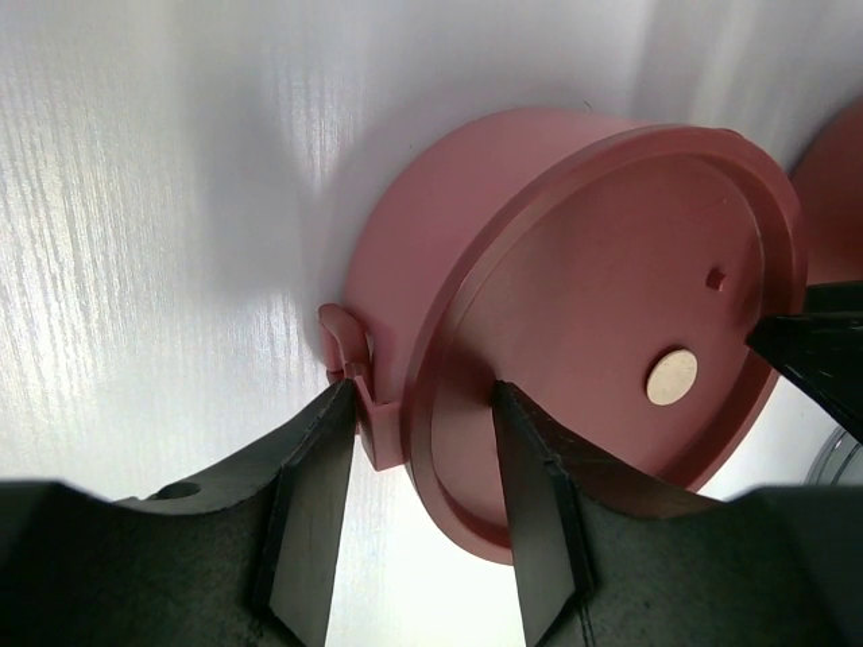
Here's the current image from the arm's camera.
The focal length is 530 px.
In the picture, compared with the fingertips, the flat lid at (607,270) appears higher.
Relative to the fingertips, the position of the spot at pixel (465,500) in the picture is lower.
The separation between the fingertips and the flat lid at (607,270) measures 6.1 cm.
